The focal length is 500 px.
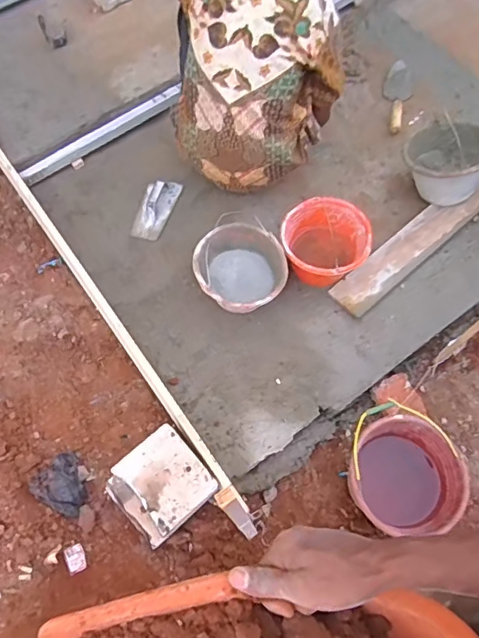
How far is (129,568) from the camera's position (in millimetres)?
1272

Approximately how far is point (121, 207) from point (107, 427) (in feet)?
2.290

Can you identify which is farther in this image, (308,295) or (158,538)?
(308,295)

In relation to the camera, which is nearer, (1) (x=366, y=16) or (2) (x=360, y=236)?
(2) (x=360, y=236)

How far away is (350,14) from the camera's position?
2019 mm

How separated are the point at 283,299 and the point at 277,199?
349mm

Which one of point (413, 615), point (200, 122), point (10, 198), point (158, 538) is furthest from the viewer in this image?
point (10, 198)

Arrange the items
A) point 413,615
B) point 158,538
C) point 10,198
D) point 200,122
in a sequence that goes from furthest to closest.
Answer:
point 10,198 → point 200,122 → point 158,538 → point 413,615

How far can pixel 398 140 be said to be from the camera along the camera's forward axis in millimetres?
1683

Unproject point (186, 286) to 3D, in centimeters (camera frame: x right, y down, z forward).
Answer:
(-15.6, -9.6, 146.7)

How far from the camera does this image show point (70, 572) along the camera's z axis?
47.59 inches

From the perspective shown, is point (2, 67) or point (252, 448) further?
point (2, 67)

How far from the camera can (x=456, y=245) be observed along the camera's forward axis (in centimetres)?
152.6

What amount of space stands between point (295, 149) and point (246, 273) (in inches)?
14.67

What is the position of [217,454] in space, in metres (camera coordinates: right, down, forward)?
(-0.057, 0.349, 1.295)

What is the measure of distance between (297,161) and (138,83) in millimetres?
686

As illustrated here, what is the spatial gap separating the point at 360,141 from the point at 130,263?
89.5 cm

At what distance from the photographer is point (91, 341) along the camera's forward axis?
1.499 m

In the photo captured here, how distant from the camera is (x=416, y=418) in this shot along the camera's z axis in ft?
4.183

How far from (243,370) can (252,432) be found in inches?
6.77

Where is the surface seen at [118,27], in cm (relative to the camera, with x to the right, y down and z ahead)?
(-47.0, -113.5, 195.7)

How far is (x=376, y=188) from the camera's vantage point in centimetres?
168.3

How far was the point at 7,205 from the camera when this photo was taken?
170.7 cm
